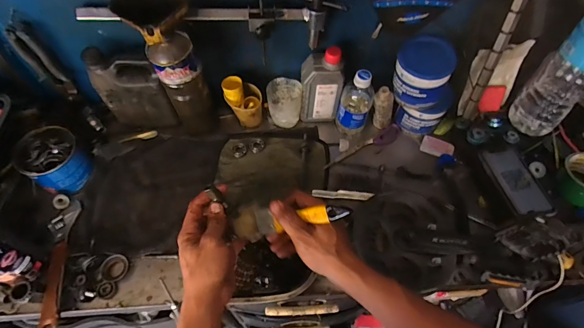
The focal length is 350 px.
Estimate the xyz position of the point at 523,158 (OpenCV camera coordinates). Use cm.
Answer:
(44.5, -1.0, 65.9)

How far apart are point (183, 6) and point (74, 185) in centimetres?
40.7

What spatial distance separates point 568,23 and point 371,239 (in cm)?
52.6

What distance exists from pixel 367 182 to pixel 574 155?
371mm

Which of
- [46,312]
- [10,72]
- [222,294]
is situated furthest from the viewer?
[10,72]

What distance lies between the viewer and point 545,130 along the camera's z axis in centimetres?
70.6

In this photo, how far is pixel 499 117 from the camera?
0.725m

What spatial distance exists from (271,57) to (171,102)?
0.698 feet

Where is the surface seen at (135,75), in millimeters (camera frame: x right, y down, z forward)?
(-282, -161, 633)

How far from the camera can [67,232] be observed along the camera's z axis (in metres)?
0.634

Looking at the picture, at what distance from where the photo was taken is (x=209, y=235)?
17.24 inches

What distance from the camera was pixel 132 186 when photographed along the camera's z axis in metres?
0.696

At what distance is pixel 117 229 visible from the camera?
65.2 centimetres

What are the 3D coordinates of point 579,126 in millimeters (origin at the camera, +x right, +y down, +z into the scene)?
(570, -74, 674)

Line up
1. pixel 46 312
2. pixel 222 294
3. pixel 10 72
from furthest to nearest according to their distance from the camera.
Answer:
1. pixel 10 72
2. pixel 46 312
3. pixel 222 294

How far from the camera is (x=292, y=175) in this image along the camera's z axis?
2.296 feet

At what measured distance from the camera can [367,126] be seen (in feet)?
2.531

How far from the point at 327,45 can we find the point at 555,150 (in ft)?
1.616

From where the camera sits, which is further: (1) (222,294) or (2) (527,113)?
(2) (527,113)

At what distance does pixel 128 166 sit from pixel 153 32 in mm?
330

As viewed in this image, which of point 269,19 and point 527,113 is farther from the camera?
point 527,113

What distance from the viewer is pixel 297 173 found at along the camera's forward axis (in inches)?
27.63
